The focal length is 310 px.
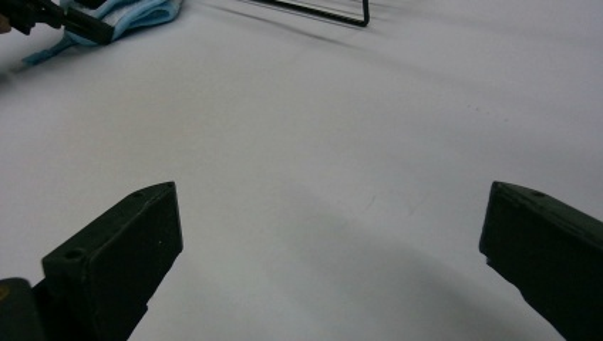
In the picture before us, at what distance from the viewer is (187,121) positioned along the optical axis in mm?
225

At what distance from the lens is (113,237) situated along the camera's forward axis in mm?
63

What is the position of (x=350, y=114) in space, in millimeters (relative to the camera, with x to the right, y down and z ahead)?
(31, -35, 191)

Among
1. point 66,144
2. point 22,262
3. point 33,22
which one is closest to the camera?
point 22,262

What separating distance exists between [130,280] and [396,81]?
0.603ft

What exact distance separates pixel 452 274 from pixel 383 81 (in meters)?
0.13

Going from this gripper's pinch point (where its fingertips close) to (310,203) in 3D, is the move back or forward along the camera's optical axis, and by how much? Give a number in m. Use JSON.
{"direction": "forward", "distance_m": 0.047}

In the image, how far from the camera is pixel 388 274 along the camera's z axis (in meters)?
0.13

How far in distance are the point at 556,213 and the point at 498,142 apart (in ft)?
0.33

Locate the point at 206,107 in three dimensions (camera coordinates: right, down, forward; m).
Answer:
(-0.070, -0.047, 0.229)

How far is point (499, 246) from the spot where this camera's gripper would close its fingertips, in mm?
56

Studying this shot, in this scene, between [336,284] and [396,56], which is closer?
[336,284]

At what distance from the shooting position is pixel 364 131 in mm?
180

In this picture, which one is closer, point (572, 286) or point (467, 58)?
point (572, 286)

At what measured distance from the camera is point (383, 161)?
165 millimetres

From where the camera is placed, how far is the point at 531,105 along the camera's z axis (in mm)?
164

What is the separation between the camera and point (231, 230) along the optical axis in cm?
16.1

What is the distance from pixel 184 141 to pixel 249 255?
103mm

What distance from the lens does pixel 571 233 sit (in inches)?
2.53

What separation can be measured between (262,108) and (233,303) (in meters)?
0.13

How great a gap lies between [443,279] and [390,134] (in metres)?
0.08

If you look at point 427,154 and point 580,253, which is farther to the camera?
point 427,154

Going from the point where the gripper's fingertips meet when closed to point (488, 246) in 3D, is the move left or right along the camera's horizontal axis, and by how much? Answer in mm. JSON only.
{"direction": "right", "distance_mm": 44}

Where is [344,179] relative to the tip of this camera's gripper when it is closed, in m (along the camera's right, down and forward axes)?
(0.014, -0.001, 0.052)

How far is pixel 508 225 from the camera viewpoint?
0.259 feet

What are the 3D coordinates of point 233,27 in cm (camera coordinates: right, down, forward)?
(-6.4, -13.6, 29.3)

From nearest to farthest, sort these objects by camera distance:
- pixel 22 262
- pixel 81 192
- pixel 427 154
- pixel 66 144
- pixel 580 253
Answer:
pixel 580 253 → pixel 427 154 → pixel 22 262 → pixel 81 192 → pixel 66 144
